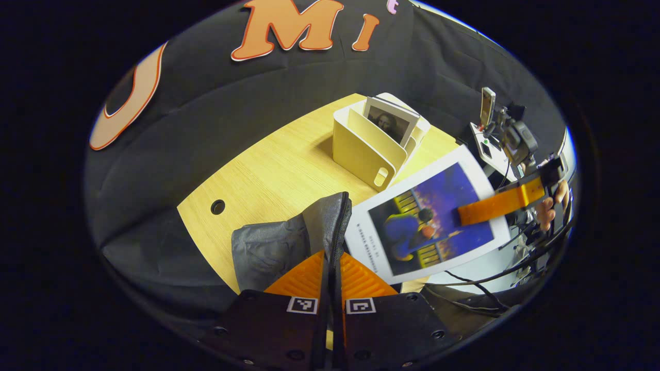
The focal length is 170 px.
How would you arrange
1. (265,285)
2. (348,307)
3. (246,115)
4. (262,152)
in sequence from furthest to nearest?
(262,152), (246,115), (265,285), (348,307)

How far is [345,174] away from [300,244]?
29.5cm

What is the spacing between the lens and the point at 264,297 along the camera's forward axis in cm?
6.3

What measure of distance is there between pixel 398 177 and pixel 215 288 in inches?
38.26

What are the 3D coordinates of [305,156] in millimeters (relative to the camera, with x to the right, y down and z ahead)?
(-84, -135, 574)

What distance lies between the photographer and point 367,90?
70.0 cm

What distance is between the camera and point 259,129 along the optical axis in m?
0.545

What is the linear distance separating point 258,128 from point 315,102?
302 millimetres

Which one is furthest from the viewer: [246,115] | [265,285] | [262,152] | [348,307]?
[262,152]

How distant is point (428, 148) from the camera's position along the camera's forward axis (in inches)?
24.63

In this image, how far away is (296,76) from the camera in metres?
0.441

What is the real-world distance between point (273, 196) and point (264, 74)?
1.419 ft

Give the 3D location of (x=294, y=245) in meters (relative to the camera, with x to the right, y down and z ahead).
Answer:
(-0.084, 0.150, 0.372)

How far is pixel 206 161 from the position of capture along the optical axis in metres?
0.443

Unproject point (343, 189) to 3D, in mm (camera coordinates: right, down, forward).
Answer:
(45, -1, 509)

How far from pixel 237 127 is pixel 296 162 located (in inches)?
9.95

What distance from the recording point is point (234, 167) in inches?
20.91

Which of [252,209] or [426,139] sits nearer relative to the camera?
[252,209]

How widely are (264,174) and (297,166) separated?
120 millimetres

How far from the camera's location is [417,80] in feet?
2.049

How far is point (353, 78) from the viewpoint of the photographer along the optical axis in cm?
60.0

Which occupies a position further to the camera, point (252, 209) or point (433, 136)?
point (433, 136)

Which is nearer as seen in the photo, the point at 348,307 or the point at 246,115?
the point at 348,307
